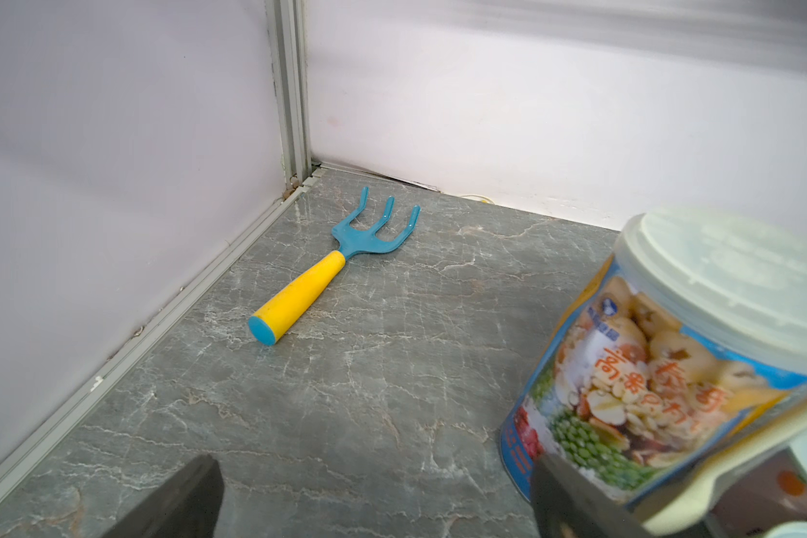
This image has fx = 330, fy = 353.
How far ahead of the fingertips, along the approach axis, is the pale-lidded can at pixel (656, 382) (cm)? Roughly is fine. ~2 cm
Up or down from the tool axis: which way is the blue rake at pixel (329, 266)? Down
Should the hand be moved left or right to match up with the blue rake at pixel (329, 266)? Left
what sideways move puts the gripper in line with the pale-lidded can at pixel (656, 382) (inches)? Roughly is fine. Right 4 in
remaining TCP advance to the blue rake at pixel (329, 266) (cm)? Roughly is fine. ~20 cm
